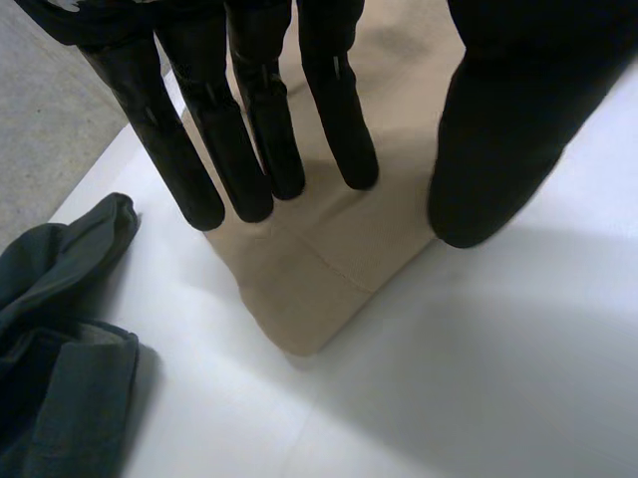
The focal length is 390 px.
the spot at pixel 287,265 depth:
17 cm.
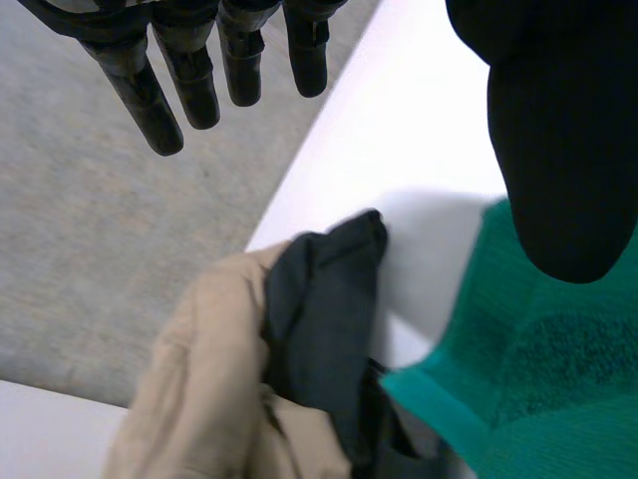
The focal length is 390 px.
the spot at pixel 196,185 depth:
54 cm.
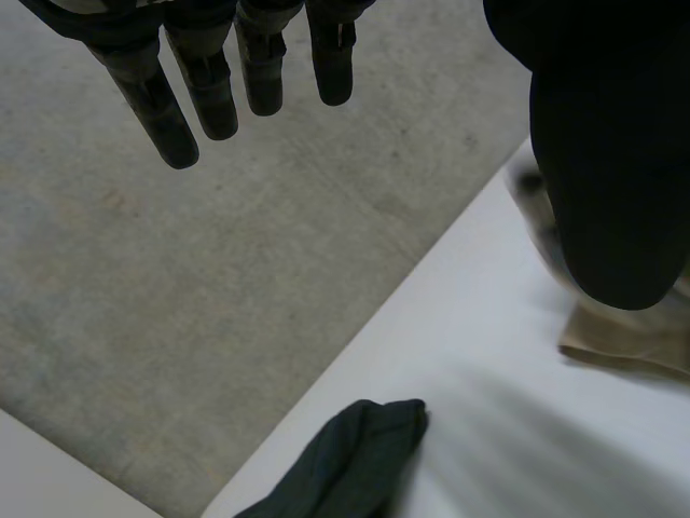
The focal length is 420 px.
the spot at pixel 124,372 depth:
63 cm.
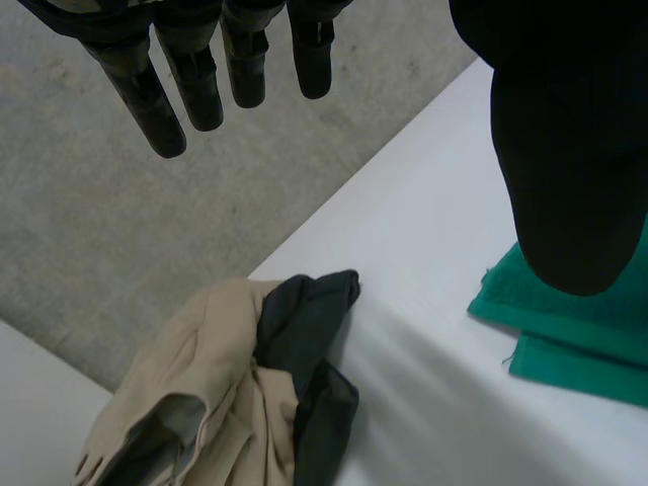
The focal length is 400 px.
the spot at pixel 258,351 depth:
37 cm.
